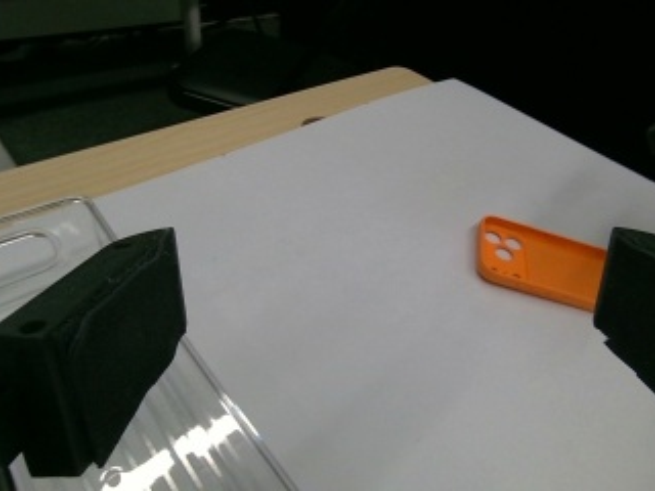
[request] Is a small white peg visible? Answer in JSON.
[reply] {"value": false}
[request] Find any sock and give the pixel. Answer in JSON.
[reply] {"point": null}
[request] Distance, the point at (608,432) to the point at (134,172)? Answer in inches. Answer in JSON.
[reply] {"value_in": 17.0}
